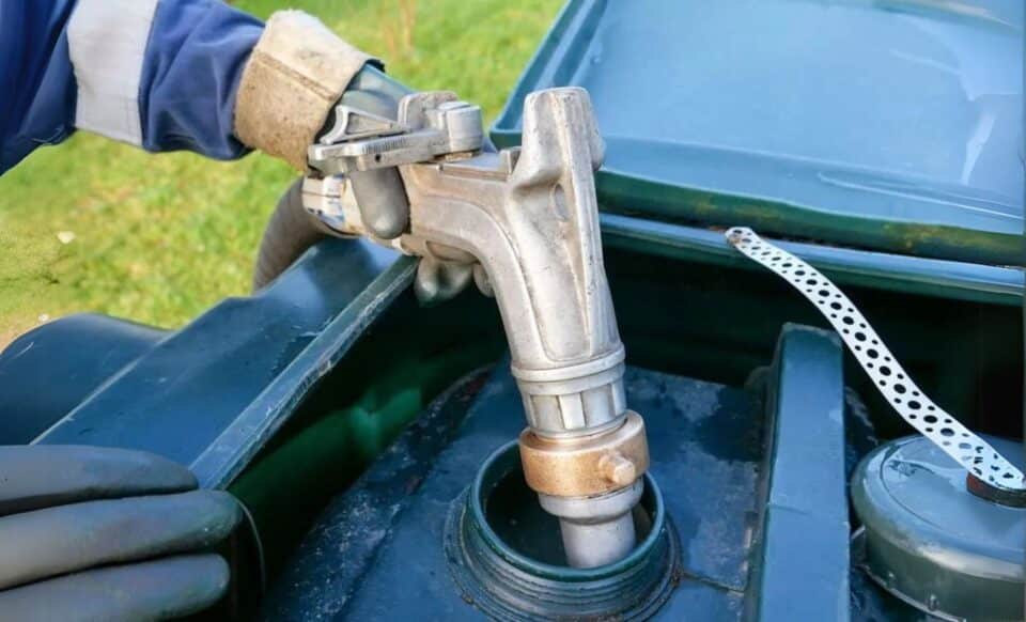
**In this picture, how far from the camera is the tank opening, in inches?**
roughly 33.3 inches

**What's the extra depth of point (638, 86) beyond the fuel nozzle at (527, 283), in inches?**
roughly 11.3 inches

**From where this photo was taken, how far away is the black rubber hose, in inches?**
roughly 43.6 inches

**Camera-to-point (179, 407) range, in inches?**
roughly 34.2 inches

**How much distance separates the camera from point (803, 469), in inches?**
roughly 31.0 inches

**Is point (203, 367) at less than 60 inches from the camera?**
yes

